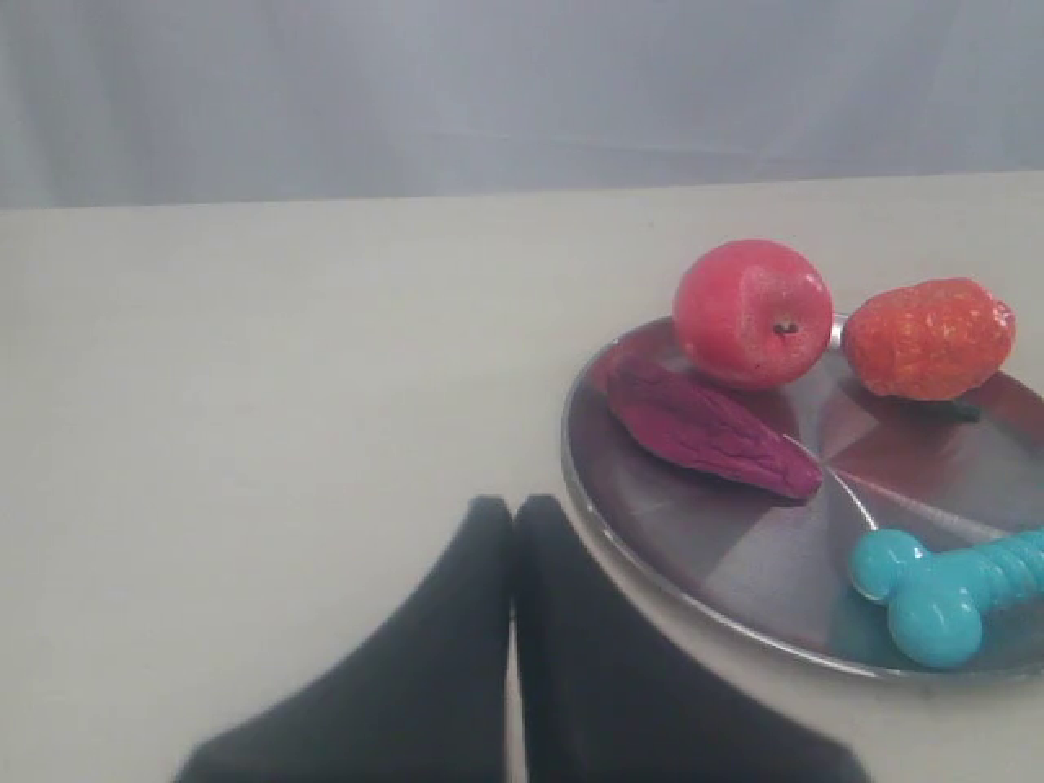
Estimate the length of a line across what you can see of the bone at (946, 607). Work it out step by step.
Actual size ≈ 4.4 cm
Endpoints: (946, 551), (947, 667)
Apparent size = √((947 − 946)² + (667 − 551)²) = 116 px
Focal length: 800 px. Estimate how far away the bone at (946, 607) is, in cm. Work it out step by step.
Distance from the camera = focal length × actual size ÷ apparent size = 800 × 4.4 ÷ 116 = 30.3 cm
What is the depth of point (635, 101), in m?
0.853
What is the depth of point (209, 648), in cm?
30.2
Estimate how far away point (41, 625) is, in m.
0.310
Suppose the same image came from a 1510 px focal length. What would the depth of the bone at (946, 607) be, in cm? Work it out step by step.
Distance from the camera = focal length × actual size ÷ apparent size = 1510 × 4.4 ÷ 116 = 57.3 cm
